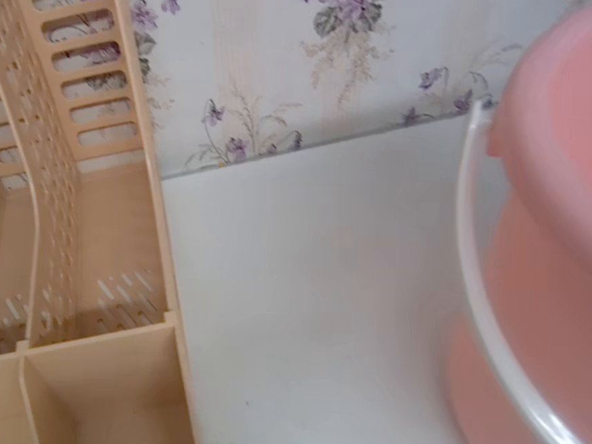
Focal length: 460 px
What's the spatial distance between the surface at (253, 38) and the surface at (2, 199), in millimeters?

Roughly 276 millimeters.

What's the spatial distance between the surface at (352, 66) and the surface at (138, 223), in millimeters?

Roughly 248 millimeters.

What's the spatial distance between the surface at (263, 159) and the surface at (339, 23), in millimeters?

Roughly 126 millimeters.

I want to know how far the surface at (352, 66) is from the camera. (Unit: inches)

Around 19.0 inches.

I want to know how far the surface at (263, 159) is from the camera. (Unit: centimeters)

About 46.7 centimeters from the camera.

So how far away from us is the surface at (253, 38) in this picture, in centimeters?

I'd estimate 42.9 centimeters.

